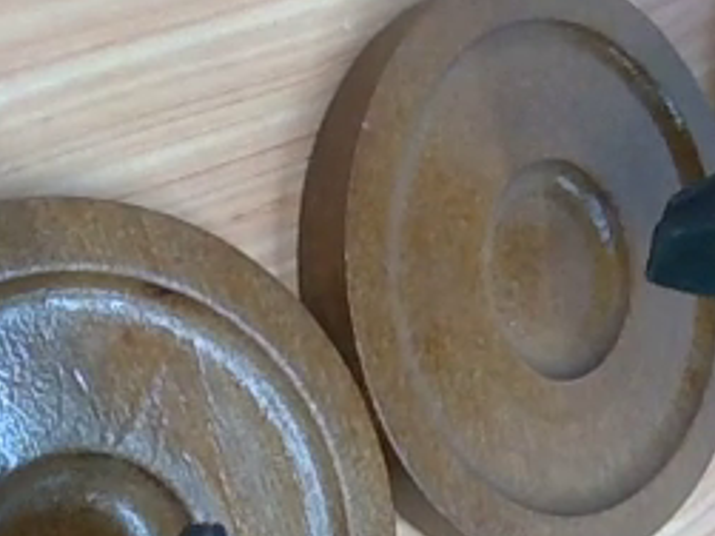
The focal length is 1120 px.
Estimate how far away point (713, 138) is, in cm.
22.7
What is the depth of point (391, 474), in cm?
18.5
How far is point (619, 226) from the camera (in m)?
0.21
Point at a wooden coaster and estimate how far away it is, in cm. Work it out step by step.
Position in the image: (508, 143)
Edges: (416, 6), (658, 526)
Apparent span = sqrt((658 - 416)**2 + (526 - 6)**2) = 574 px
Real span ~ 10.9 cm
Distance = focal length * real span / apparent span = 1120 * 10.9 / 574 = 21.3 cm
